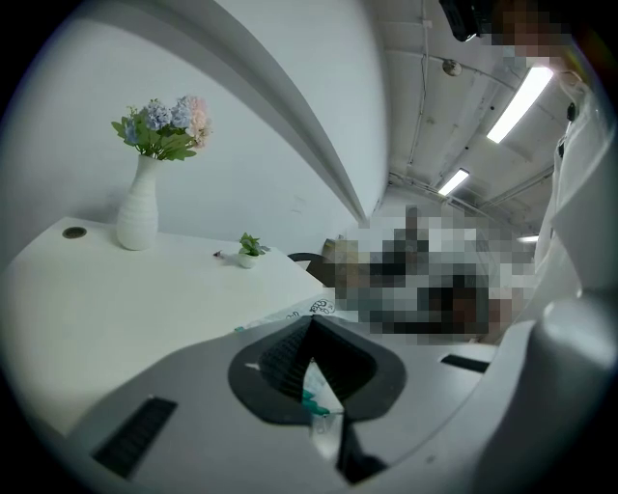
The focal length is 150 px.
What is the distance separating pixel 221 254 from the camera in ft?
1.31

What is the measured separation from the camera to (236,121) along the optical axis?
0.46 m

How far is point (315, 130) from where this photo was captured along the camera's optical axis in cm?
74.3

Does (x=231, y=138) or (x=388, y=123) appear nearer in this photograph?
(x=231, y=138)

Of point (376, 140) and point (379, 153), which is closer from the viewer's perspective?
point (376, 140)

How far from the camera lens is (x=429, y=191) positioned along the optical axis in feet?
10.36

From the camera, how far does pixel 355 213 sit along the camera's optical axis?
8.762 ft

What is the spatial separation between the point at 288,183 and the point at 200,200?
55.8cm

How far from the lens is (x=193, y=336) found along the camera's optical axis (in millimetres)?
146

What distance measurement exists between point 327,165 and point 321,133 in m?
0.45

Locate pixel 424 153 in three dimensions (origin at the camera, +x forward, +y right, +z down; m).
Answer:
(2.217, 2.368, -1.915)

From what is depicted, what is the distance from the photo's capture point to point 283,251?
1.24 meters

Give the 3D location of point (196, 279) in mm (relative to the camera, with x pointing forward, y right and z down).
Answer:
(251, -226, 65)

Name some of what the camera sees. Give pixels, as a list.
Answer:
- pouch (289, 314)

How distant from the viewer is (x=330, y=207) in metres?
1.62

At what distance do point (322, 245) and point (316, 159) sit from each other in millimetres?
1124

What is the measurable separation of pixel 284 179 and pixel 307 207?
1.344ft

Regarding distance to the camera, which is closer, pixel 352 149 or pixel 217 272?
pixel 217 272
